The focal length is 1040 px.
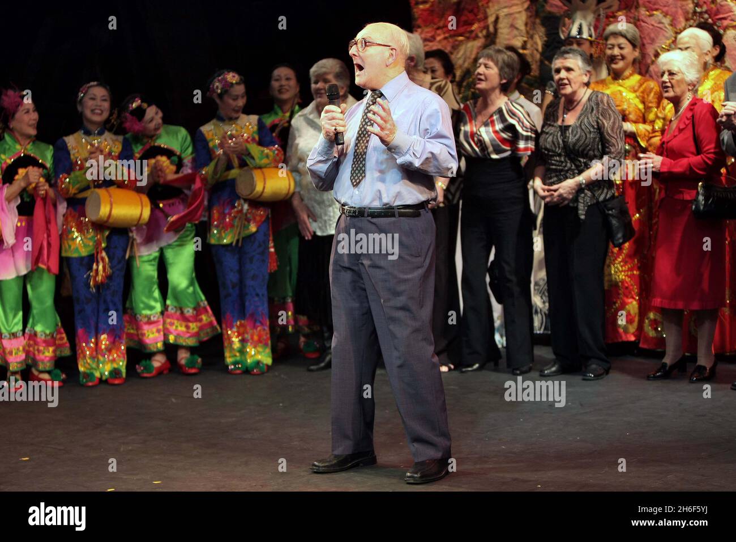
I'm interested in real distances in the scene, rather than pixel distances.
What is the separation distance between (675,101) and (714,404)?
1.59 meters

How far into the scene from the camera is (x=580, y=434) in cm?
431

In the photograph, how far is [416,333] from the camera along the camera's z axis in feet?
12.0

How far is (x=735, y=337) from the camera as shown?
575cm

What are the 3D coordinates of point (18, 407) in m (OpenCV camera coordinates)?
(-1.68, 0.66, 5.00)

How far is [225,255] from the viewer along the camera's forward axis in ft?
19.1

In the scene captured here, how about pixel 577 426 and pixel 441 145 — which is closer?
pixel 441 145

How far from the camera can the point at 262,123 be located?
5844 millimetres

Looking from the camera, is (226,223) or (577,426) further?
(226,223)

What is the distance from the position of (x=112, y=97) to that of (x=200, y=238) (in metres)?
0.97

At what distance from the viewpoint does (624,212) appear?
5.38 m

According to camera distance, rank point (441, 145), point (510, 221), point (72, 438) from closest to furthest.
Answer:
point (441, 145), point (72, 438), point (510, 221)

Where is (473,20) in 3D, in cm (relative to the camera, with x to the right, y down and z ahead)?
(65, -156, 647)

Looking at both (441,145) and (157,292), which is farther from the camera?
(157,292)

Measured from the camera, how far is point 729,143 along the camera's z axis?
4.91 metres

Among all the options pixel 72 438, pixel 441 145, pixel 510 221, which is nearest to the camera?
pixel 441 145

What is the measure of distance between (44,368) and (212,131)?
1576mm

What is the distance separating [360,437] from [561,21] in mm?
3456

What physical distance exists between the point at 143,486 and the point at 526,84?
12.4 ft

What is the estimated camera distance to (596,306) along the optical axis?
5.49 meters

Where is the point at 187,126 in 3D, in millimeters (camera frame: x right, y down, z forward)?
(-1160, -924, 6668)

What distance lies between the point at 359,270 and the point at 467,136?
2037 mm

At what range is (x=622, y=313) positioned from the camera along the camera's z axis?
6.11 m
